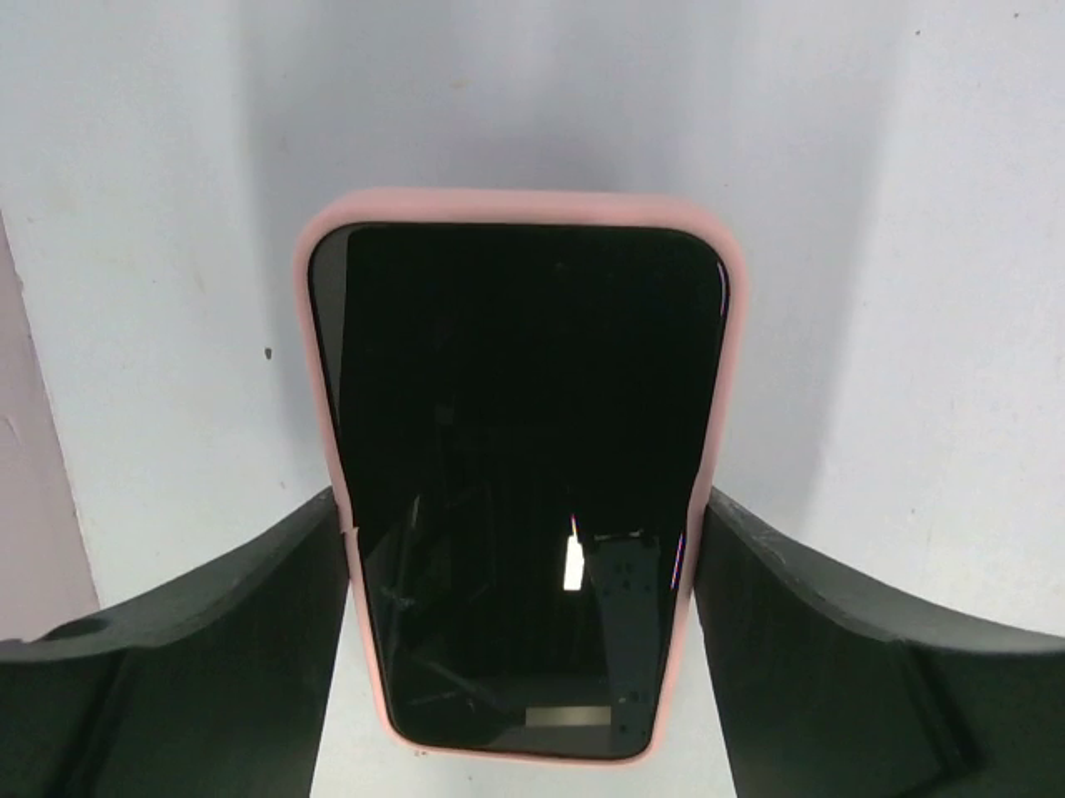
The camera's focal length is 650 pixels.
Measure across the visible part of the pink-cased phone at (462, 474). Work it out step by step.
Actual span ≈ 7.2 cm
Edges: (328, 471), (710, 481)
Span in pixels = √((710 - 328)² + (481 - 471)²) = 382 px
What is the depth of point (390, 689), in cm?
14.6
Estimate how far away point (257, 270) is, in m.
0.141
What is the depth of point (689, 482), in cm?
12.0
